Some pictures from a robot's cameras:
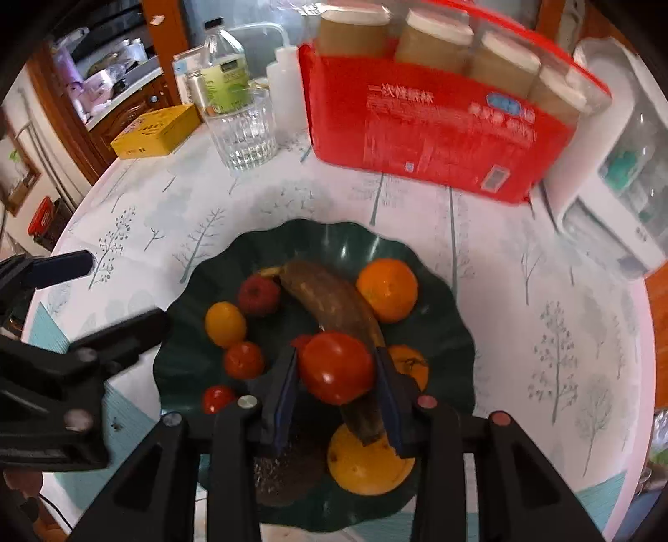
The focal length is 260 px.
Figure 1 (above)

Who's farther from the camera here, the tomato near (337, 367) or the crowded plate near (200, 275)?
The crowded plate.
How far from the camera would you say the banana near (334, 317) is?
15.4 centimeters.
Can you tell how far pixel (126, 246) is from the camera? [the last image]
23.7 centimeters.
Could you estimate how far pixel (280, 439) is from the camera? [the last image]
7.1 centimeters.
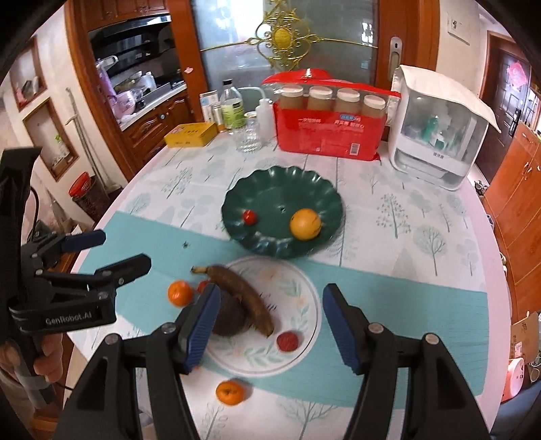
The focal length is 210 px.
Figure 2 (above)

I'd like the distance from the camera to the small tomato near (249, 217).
39.2 centimeters.
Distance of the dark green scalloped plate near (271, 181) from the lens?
46.7 centimeters.
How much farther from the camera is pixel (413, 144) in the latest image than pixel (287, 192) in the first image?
12.7 centimeters.
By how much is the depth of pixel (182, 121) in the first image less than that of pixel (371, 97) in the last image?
6.1 centimeters.
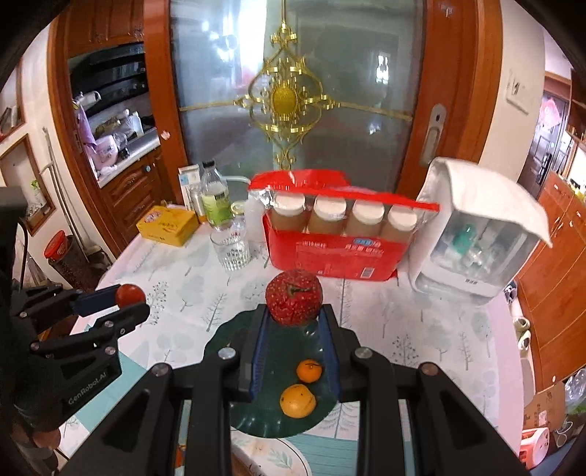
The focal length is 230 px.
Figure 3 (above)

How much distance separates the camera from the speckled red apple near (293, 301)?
10.7 centimeters.
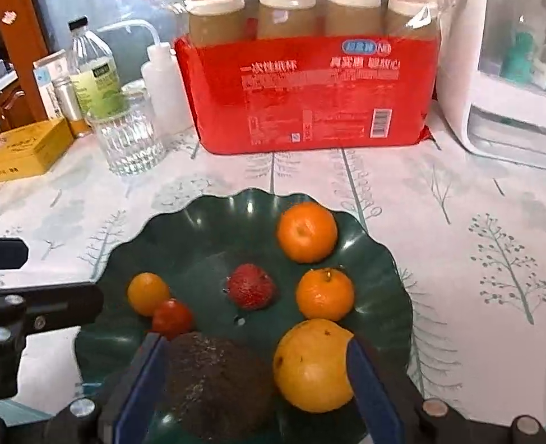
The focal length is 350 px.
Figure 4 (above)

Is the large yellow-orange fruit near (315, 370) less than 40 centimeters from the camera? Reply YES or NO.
YES.
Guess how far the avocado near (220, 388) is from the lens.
15.4 centimeters.
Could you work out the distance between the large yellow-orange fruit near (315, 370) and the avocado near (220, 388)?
5.1 centimeters.
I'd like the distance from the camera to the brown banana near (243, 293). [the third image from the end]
29.6 centimeters.
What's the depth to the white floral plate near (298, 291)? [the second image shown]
32.5 centimeters.
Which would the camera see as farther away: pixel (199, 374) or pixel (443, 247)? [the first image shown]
Pixel (443, 247).
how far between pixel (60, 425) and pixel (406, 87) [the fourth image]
39.2 centimeters.
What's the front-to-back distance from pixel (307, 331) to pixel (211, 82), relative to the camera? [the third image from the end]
32.9 centimeters.
